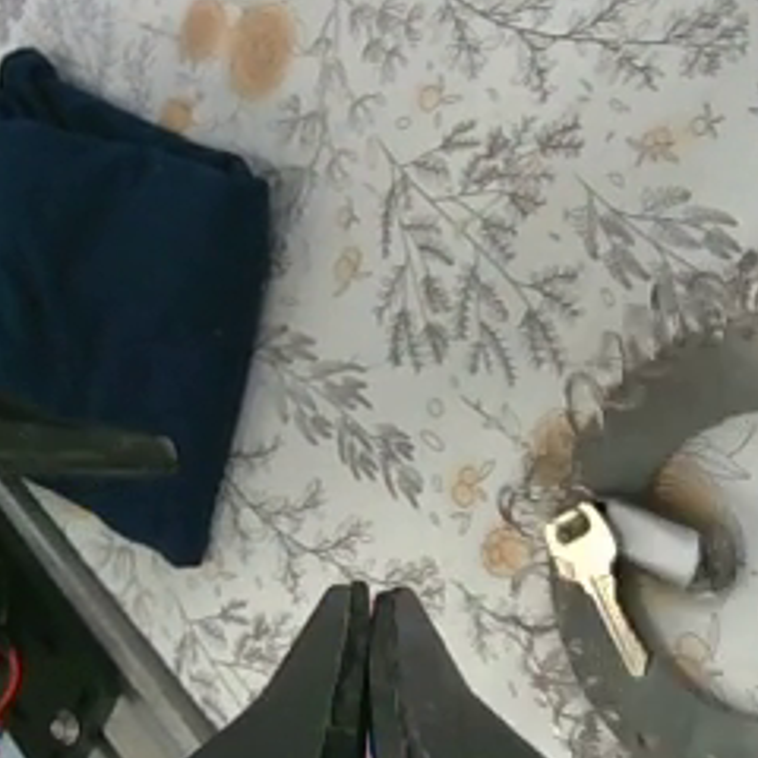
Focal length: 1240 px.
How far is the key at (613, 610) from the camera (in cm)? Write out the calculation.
True span ≈ 5.2 cm
Opposite edges: (566, 515), (644, 670)
Apparent span = √((644 - 566)² + (670 - 515)²) = 174 px
Distance = focal length · true span / apparent span = 1240 · 5.2 / 174 = 37.1 cm
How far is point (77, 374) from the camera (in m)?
0.525
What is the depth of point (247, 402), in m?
0.492
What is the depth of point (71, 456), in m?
0.180
